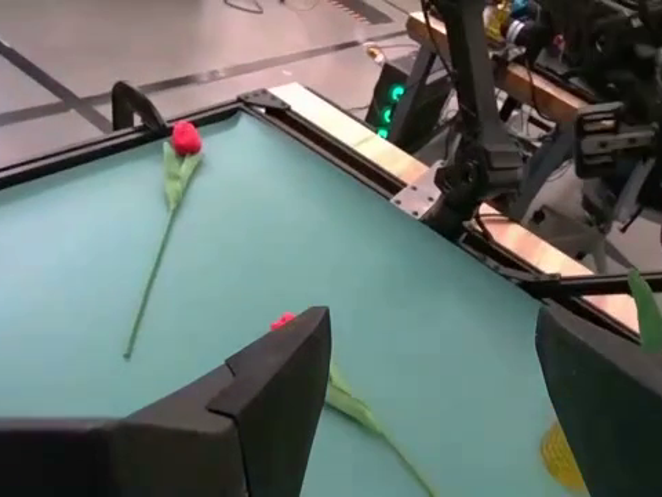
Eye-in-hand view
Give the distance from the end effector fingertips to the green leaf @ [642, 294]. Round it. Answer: 24cm
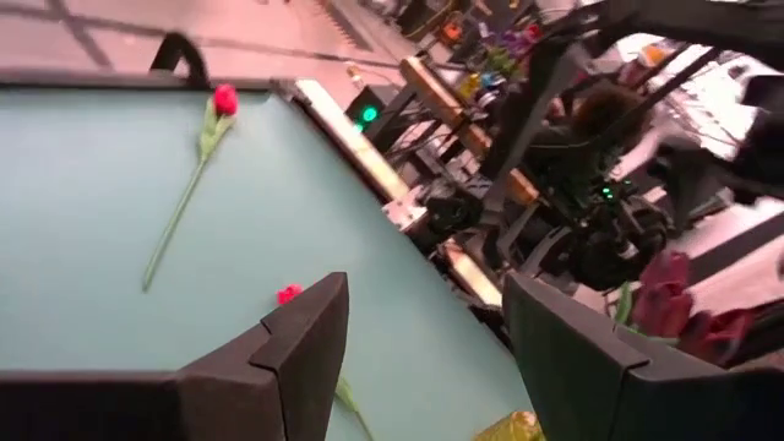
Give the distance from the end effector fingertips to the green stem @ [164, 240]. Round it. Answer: 36cm
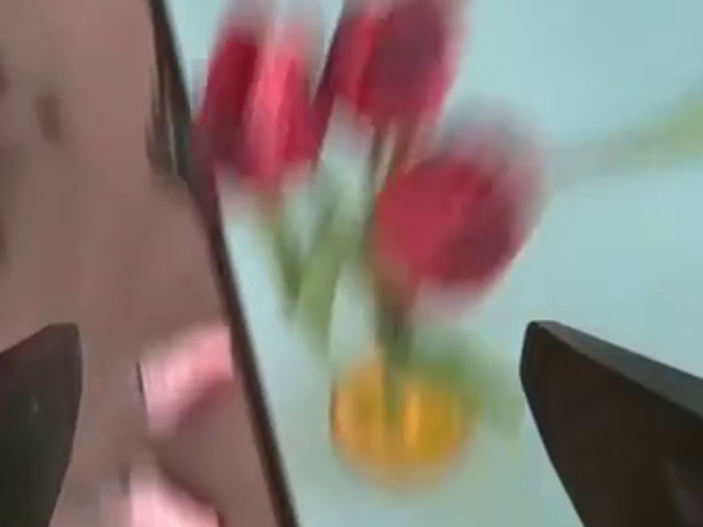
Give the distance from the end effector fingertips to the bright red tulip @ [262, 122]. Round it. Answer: 7cm
